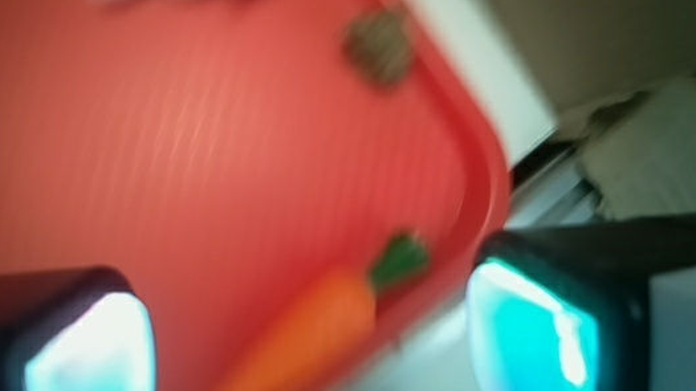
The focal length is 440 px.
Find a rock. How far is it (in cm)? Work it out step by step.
Location: (378, 48)
Edge pixels: (370, 12), (385, 86)
Apparent size = sqrt((385 - 370)**2 + (86 - 12)**2) = 76 px
Real size ~ 3.9 cm
Distance = focal length * real size / apparent size = 440 * 3.9 / 76 = 22.6 cm
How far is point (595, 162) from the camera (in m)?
0.218
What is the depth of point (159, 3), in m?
0.219
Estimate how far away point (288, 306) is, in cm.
20.8
